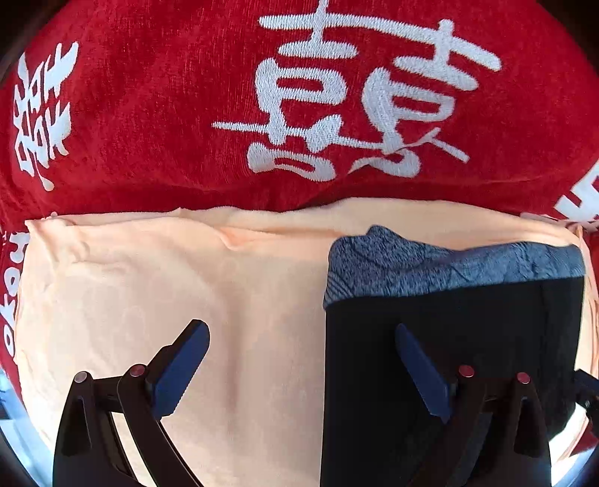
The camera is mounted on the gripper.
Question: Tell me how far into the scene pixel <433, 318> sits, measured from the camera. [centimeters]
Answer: around 10.9 centimeters

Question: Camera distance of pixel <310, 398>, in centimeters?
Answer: around 15.0 centimeters

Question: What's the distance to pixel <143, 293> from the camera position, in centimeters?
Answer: around 17.4 centimeters

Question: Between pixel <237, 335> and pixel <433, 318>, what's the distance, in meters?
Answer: around 0.137 meters

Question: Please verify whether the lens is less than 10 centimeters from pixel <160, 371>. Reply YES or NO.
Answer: YES

